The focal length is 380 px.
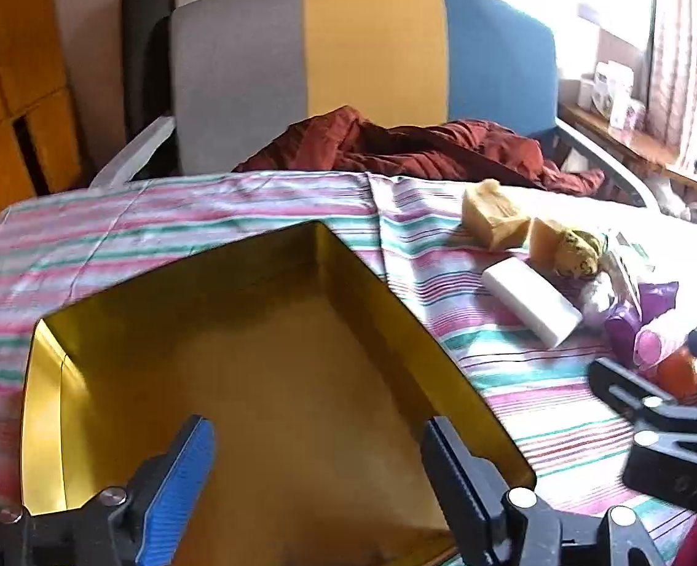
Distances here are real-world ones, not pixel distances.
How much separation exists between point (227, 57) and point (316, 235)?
0.825 metres

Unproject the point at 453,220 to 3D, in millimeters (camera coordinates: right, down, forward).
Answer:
(129, -78, 449)

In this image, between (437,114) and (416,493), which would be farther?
(437,114)

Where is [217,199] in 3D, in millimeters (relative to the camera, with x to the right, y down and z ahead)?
(-174, -115, 479)

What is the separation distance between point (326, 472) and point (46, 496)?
191 mm

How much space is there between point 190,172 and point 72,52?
76.1 centimetres

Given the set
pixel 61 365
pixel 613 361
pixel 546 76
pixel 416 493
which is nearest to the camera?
pixel 416 493

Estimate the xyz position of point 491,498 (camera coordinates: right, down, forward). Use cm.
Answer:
(3.5, 5.0, 7.4)

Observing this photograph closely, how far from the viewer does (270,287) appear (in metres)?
0.345

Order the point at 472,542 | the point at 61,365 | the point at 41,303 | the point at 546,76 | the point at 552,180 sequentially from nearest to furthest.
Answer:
the point at 472,542 < the point at 61,365 < the point at 41,303 < the point at 552,180 < the point at 546,76

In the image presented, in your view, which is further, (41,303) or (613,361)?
(41,303)

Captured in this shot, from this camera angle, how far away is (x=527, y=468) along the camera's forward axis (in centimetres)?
16.9

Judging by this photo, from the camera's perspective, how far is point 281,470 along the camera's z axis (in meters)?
0.218

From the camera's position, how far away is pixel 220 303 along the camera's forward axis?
33.0cm

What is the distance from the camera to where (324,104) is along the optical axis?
36.99 inches

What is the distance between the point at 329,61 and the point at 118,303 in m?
0.868

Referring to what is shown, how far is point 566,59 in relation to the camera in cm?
112.9

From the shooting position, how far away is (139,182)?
0.541m

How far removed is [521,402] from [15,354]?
18.83 inches

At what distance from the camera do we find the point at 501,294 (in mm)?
329

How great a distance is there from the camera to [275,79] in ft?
2.943

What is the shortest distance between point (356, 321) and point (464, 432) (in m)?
0.132

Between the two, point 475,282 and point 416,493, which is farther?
point 475,282
